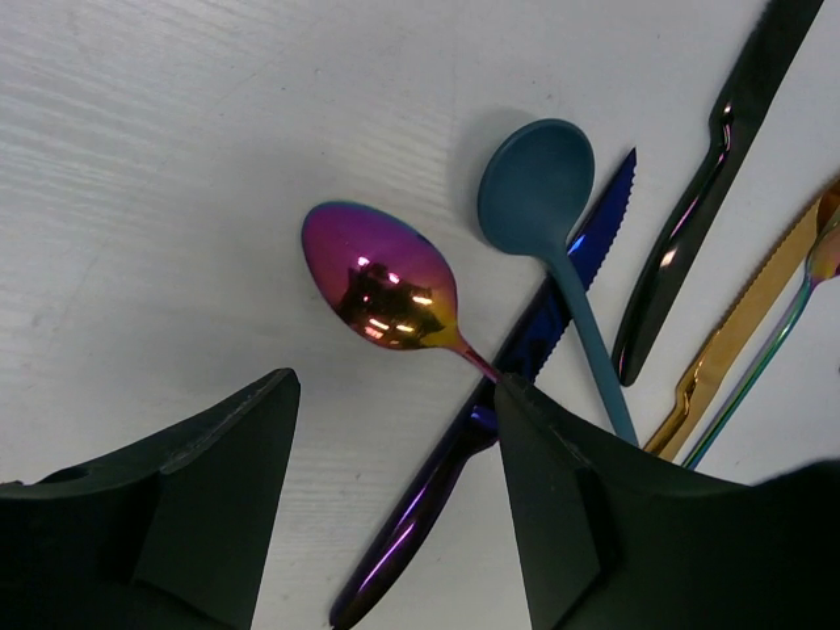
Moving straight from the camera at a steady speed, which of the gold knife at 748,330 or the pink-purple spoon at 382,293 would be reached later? The gold knife
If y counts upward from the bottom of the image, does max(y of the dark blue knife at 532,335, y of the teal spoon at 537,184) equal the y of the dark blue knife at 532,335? No
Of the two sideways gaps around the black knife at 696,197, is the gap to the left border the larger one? Yes
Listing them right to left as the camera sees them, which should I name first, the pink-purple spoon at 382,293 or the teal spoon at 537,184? The teal spoon
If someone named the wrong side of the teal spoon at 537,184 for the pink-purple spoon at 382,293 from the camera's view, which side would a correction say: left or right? Left
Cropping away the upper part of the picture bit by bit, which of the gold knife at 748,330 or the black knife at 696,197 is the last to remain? The gold knife
